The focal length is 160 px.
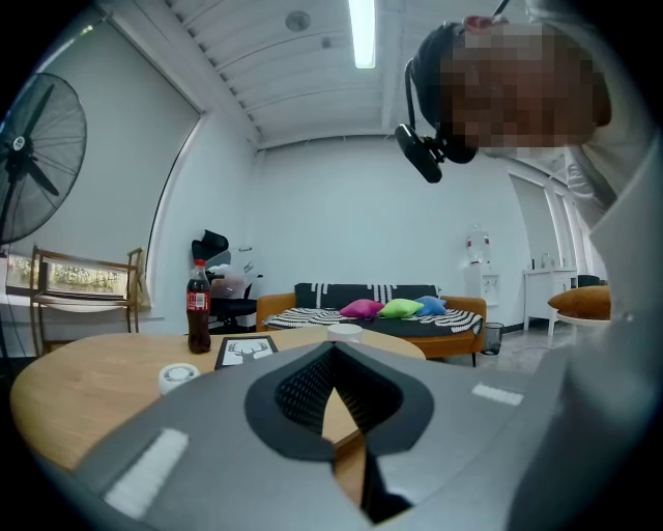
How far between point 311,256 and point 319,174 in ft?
3.582

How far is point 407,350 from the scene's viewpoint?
40.4cm

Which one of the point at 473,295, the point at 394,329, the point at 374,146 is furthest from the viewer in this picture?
the point at 374,146

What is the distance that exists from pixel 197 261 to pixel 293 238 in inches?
59.76

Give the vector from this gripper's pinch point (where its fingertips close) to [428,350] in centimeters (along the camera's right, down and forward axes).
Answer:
(58.3, 46.0, 71.8)

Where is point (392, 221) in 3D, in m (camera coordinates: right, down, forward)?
(0.652, -0.522, 1.652)

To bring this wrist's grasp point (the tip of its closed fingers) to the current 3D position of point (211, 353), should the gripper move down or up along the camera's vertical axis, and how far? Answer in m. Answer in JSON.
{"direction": "down", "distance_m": 0.171}

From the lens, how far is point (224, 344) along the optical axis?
367 millimetres

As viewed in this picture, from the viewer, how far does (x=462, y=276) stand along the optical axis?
4.810 ft

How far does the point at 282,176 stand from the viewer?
1.927 m

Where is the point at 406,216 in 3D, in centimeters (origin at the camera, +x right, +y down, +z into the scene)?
(82.5, -58.9, 163.4)

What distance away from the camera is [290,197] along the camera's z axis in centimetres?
186.4

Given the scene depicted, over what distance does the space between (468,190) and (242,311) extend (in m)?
2.892

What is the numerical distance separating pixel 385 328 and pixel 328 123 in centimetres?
257.0

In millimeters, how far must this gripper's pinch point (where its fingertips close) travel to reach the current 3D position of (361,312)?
1040

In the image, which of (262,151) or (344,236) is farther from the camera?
(262,151)

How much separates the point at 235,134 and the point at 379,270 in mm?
2550

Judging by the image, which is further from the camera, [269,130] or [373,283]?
[269,130]

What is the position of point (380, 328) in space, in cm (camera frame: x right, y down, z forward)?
(29.9, 38.5, 94.1)

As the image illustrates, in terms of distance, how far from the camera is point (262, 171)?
1.992 meters

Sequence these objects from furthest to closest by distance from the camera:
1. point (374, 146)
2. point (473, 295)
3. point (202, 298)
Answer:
point (374, 146)
point (473, 295)
point (202, 298)

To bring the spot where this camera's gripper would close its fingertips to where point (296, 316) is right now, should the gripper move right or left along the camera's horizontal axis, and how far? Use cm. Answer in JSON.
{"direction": "left", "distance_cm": 29.5}

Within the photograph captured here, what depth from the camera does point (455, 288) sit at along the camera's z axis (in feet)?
4.806

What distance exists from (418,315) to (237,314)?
4.661 ft

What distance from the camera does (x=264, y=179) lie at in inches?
77.38

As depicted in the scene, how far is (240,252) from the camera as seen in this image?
1582mm

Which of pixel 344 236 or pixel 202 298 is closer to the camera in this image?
pixel 202 298
